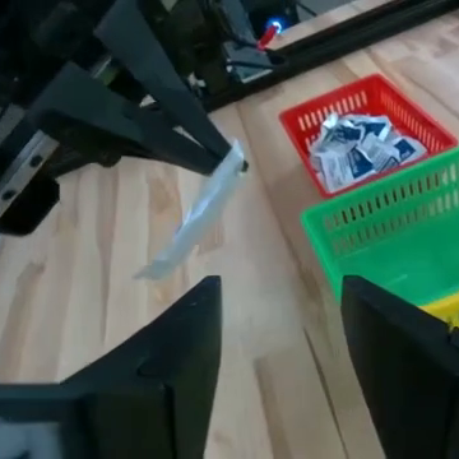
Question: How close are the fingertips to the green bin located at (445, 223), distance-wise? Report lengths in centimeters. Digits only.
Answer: 27.2

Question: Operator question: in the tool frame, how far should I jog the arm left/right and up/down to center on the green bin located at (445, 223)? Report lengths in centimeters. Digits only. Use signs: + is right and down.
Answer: (14.7, 6.0)

